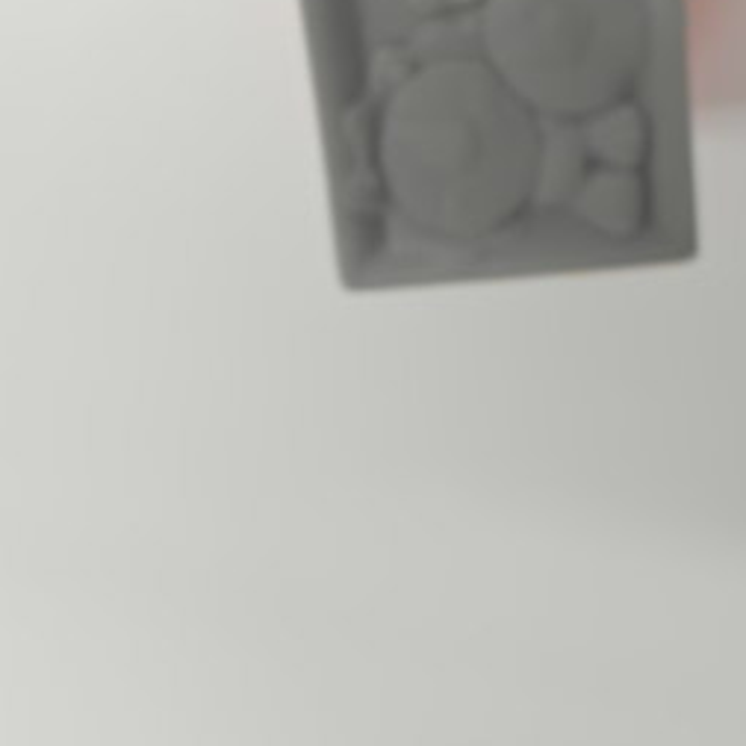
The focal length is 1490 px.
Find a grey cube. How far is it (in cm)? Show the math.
Location: (490, 13)
Endpoints: (317, 90), (684, 57)
Apparent span = √((684 − 317)² + (90 − 57)²) = 368 px
Physical span ≈ 5.3 cm
Distance from the camera = focal length × physical span / apparent span = 1490 × 5.3 / 368 = 21.5 cm
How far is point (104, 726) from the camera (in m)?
0.369
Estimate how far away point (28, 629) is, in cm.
36.2
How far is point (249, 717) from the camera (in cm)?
36.8
